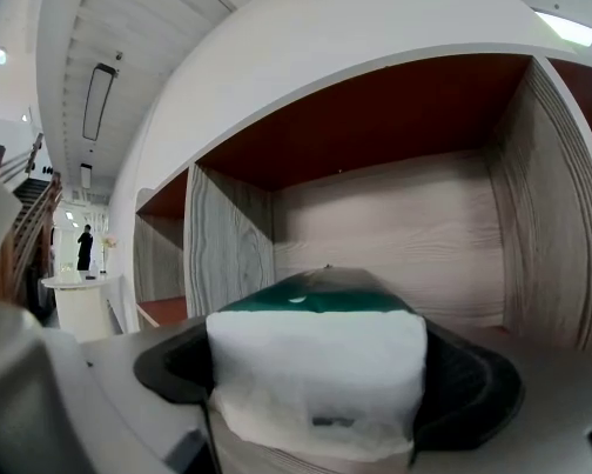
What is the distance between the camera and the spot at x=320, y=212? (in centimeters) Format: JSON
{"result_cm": 22.8}
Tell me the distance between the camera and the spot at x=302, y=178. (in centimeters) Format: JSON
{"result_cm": 22.8}
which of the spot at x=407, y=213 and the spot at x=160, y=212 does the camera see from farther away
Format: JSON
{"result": "spot at x=160, y=212"}
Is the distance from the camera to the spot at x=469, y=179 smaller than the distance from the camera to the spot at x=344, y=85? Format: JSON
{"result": false}
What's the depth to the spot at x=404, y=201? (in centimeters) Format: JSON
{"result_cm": 17.3}
